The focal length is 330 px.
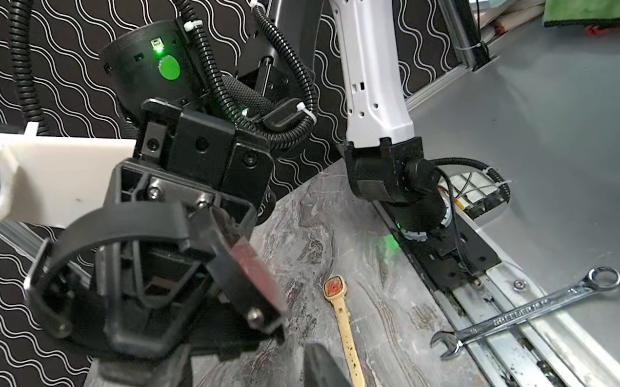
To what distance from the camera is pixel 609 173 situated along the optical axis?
0.43 meters

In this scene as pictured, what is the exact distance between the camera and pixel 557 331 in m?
0.35

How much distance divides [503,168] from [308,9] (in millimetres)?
355

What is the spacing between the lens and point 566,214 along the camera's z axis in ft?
1.37

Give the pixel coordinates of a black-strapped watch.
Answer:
(117, 232)

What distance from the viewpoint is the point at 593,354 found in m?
0.33

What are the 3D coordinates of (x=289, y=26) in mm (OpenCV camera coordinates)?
(-20, -137, 281)

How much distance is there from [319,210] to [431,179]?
0.906 ft

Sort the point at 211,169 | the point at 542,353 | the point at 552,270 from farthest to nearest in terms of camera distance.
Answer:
the point at 552,270 > the point at 542,353 > the point at 211,169

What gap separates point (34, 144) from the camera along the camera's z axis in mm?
120

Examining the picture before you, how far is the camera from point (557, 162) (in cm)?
47.0

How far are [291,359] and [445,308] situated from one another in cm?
20.5

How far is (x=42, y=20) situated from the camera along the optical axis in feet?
1.63

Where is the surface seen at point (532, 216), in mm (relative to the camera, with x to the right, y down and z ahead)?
(250, 24, 436)

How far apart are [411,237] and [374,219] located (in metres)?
0.09

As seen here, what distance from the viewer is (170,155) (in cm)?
14.1

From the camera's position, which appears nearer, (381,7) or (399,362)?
(381,7)

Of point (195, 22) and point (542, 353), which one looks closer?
point (195, 22)
